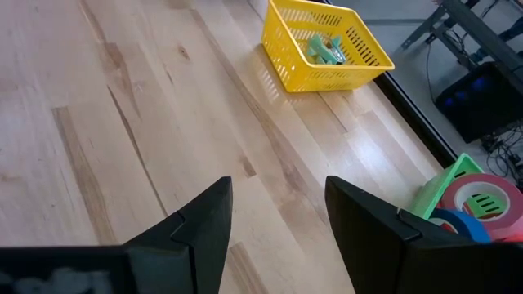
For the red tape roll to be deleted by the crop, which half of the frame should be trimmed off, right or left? Right.
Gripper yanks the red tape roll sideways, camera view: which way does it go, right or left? Left.
